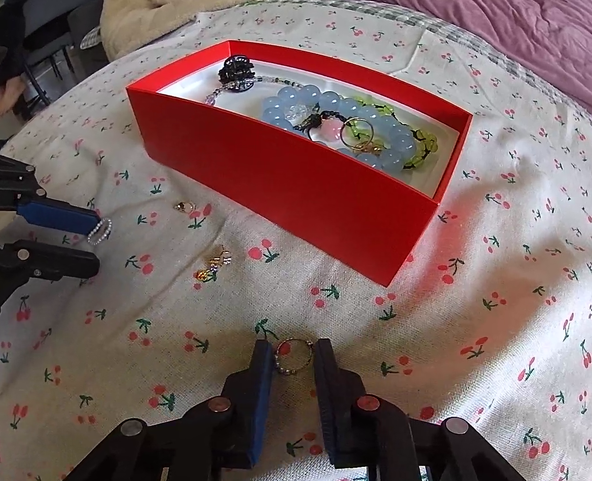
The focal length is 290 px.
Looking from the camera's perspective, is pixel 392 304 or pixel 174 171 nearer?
pixel 392 304

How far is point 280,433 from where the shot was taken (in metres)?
0.087

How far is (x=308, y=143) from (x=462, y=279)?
0.317 feet

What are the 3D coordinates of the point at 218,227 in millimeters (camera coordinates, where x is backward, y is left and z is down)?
(-144, 39, -7)

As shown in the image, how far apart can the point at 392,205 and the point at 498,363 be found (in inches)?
2.90

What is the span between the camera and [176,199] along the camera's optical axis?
6.20 inches

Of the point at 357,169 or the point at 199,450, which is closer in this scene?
the point at 199,450

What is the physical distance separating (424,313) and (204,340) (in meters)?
0.096

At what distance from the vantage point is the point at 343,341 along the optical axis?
0.368 feet

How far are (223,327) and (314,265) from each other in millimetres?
50

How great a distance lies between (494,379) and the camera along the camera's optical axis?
8.1 centimetres

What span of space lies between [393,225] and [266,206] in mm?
63

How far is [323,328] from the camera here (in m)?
0.116

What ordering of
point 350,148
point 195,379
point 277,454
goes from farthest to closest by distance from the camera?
point 350,148
point 195,379
point 277,454

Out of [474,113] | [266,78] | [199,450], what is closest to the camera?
[199,450]

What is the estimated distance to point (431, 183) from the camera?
0.362ft

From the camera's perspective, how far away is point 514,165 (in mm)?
180

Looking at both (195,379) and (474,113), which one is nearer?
(195,379)

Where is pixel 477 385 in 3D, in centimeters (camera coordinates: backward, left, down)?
(-8.0, -6.6, 5.0)

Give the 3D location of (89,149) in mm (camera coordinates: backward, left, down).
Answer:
(-186, 167, -80)

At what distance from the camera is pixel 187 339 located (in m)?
0.112

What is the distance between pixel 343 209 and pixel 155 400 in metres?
0.106

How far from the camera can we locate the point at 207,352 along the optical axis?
109 millimetres
